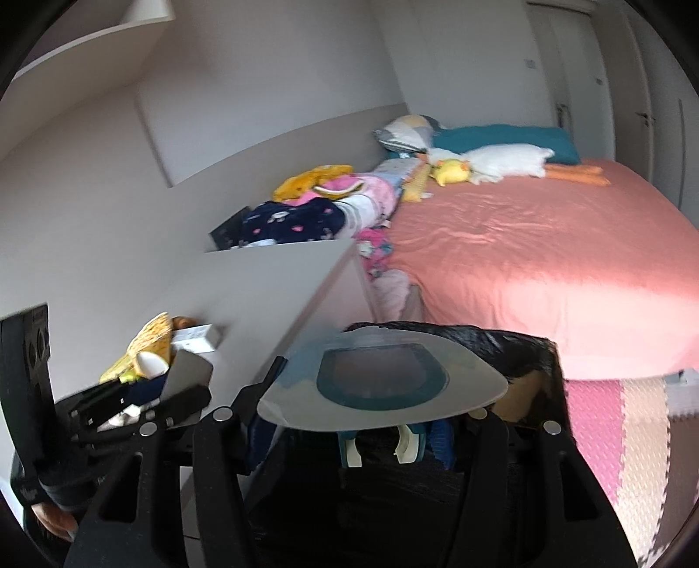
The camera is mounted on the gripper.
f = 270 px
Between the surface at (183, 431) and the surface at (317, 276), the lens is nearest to the surface at (183, 431).
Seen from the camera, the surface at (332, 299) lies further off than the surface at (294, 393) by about 30.5 cm.
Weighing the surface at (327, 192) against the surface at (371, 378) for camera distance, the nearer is the surface at (371, 378).
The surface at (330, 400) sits 7.9 cm from the camera.
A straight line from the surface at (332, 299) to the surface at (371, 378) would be 30.1 cm long.
